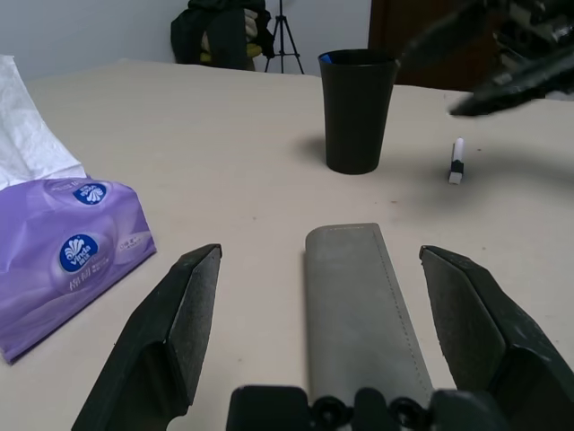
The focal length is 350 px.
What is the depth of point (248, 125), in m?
0.527
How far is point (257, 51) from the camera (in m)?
1.643
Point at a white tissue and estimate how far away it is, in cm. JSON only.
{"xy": [32, 154], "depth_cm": 24.4}
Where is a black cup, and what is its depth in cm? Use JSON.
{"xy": [357, 76], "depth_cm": 31.7}
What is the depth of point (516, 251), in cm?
26.8
